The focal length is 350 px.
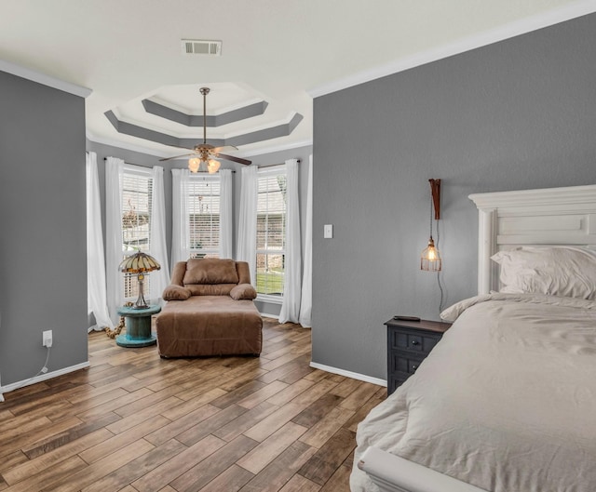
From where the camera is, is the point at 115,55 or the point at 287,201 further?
the point at 287,201

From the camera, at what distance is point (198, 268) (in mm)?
4531

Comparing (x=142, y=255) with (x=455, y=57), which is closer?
(x=455, y=57)

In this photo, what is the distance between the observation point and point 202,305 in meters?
3.80

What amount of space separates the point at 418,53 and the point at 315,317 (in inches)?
94.1

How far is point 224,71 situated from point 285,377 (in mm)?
2701

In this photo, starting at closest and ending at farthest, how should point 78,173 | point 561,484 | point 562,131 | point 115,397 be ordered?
point 561,484, point 562,131, point 115,397, point 78,173

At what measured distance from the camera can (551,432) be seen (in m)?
0.78

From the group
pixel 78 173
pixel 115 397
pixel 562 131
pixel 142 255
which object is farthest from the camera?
pixel 142 255

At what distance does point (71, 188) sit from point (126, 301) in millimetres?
2260

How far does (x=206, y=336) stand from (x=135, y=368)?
685 millimetres

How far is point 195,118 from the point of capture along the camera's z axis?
486cm

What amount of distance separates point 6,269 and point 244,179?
10.8 feet

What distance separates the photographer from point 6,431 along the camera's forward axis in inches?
87.7

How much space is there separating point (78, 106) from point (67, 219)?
106 cm

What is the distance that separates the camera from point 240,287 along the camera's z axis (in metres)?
4.24

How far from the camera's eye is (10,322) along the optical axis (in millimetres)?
2871

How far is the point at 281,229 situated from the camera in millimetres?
5285

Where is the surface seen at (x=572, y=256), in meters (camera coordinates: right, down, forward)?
(1.51, 0.06, 1.95)

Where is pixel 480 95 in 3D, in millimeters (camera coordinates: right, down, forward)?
(1313, -1083, 2543)

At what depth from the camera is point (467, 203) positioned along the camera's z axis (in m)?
2.59

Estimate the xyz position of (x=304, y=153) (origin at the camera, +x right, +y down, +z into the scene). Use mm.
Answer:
(85, -1302, 5004)

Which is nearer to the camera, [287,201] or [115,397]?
[115,397]
